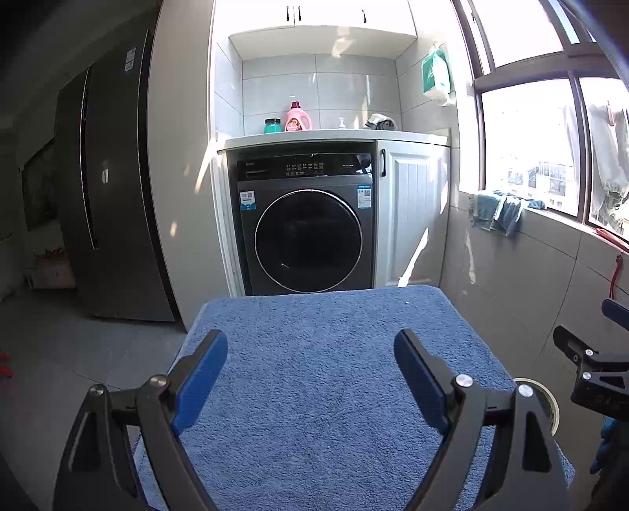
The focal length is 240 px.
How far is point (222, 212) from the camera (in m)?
1.006
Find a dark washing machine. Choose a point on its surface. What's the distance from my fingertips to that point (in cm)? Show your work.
Where the fingertips would meet: pixel (310, 327), depth ~ 13.1 cm
Dark washing machine: pixel (306, 208), depth ~ 100.9 cm
Forward = object depth - fingertip depth = 100.9 - 13.1 = 87.8 cm
Right of the fingertips ~ -1.9 cm
Down from the fingertips ~ -27.4 cm
Straight-line distance = sqrt(forward**2 + right**2 + down**2) = sqrt(87.8**2 + (-1.9)**2 + (-27.4)**2) = 92.0 cm
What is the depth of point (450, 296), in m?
1.132
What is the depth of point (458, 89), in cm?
76.5
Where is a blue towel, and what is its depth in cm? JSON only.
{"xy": [311, 418], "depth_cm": 27.8}
